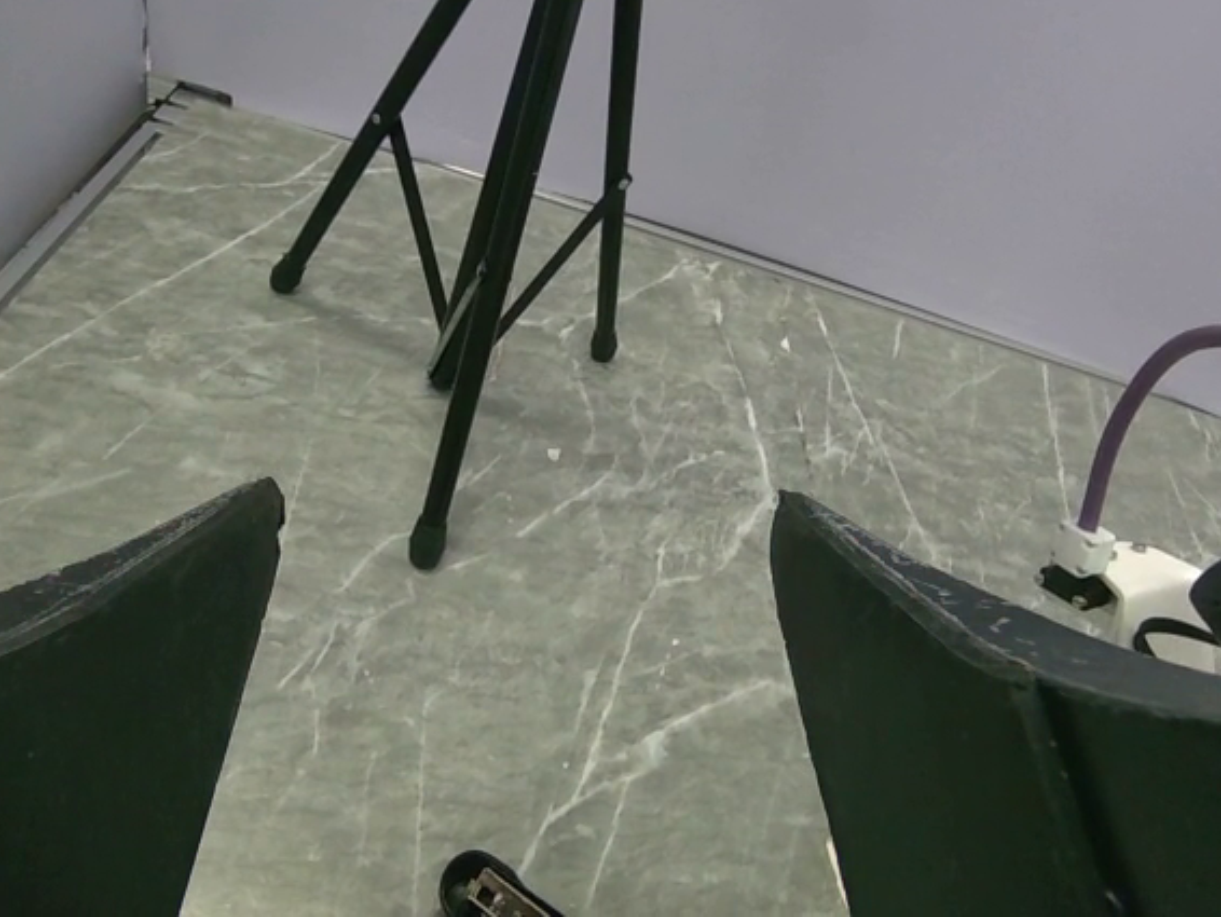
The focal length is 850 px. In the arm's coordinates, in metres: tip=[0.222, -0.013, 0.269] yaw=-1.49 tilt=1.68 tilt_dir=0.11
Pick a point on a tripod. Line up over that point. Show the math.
Tripod: at (518, 162)
Where the gripper would land: (333, 912)
Error right in the picture ~ 0.005 m
Error up in the picture ~ 0.230 m
Picture right, in the arm's axes = (cos(yaw), sin(yaw)) = (cos(-1.49), sin(-1.49)) = (0.081, -0.997)
Picture up, in the arm's axes = (-sin(yaw), cos(yaw)) = (0.997, 0.081)
Move = error right * picture right + error up * picture up = 0.005 * (0.081, -0.997) + 0.230 * (0.997, 0.081) = (0.230, 0.014) m
Target = tip + move = (0.222, -0.013) + (0.230, 0.014) = (0.452, 0.001) m
Distance to move = sqrt(0.230**2 + 0.014**2) = 0.230 m
Lined up before moving (within 0.02 m)? 0.230 >= 0.02, so no
